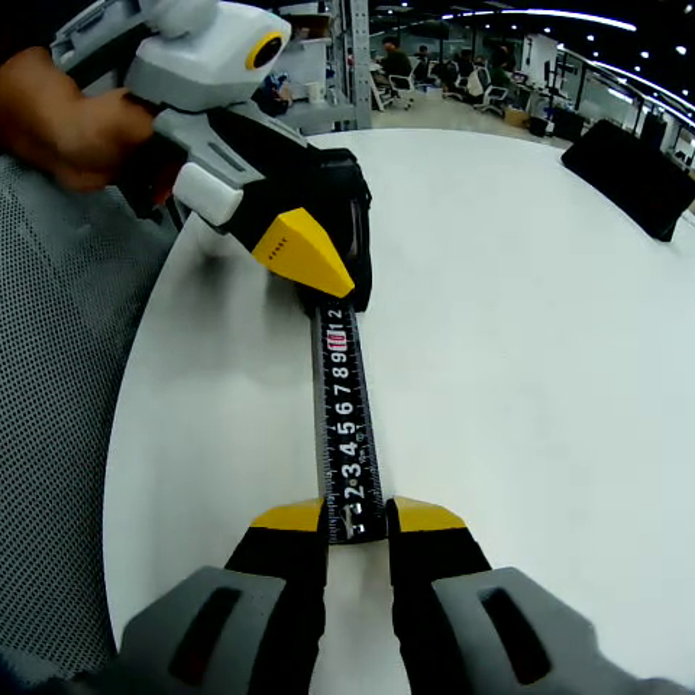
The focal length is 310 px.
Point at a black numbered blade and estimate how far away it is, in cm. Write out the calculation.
Pixel: (348, 466)
Edge pixels: (317, 426), (369, 418)
Size in the image = √((369 − 317)² + (426 − 418)²) = 53 px
Actual size ≈ 2.2 cm
Depth = focal length × actual size ÷ size in the image = 310 × 2.2 ÷ 53 = 12.9 cm
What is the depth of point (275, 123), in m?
0.165
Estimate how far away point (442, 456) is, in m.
0.136
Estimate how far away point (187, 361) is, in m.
0.177
